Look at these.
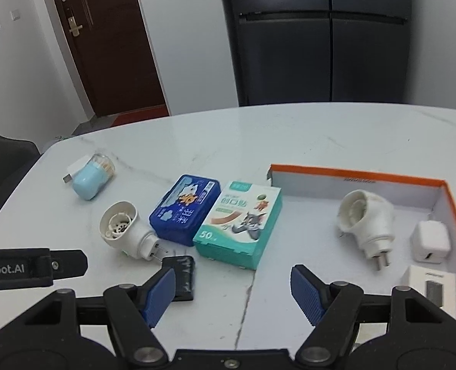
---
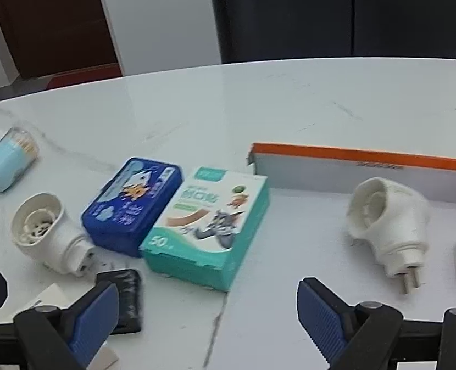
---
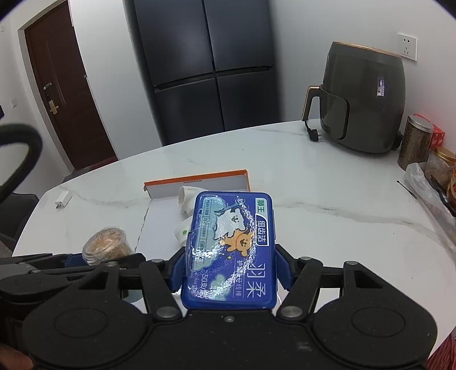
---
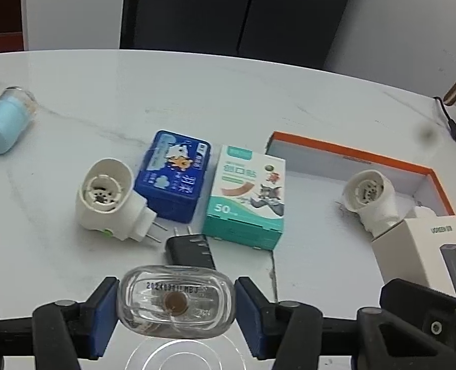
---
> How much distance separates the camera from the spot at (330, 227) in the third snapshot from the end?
Roughly 33.4 cm.
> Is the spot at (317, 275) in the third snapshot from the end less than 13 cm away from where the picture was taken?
No.
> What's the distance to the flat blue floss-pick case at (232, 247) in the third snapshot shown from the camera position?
Roughly 12.3 cm from the viewpoint.
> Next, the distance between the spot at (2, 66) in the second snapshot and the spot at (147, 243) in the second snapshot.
roughly 242.0 cm
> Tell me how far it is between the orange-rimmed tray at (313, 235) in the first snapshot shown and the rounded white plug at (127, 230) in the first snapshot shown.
Somewhere around 21.1 cm.
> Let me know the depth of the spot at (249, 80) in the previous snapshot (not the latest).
The depth is 126.9 cm.
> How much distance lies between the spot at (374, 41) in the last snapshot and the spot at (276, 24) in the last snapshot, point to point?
Around 39.5 cm.
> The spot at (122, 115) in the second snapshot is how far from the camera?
About 51.4 cm.
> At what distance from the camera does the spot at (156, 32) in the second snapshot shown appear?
Around 127.3 cm.
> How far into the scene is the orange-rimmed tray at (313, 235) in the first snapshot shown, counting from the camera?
It's roughly 31.7 cm from the lens.
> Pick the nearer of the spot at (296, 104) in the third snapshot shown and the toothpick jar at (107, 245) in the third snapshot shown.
The toothpick jar at (107, 245) in the third snapshot shown is closer to the camera.
